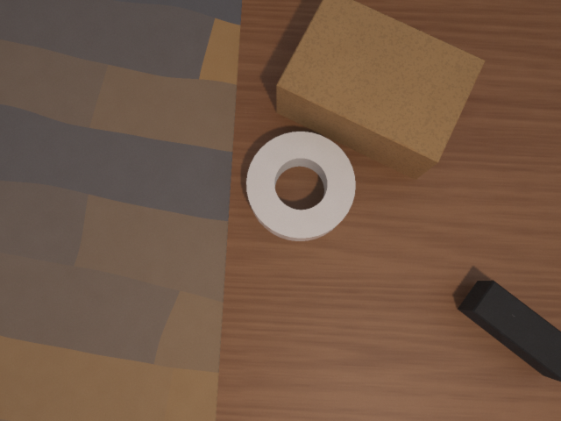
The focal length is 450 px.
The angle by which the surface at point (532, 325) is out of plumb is 90°.
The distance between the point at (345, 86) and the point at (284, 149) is 52 mm.
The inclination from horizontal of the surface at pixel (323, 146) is 0°.
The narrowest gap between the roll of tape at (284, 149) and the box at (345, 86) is 7 mm.
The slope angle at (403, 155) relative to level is 90°.
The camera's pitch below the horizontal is 81°.
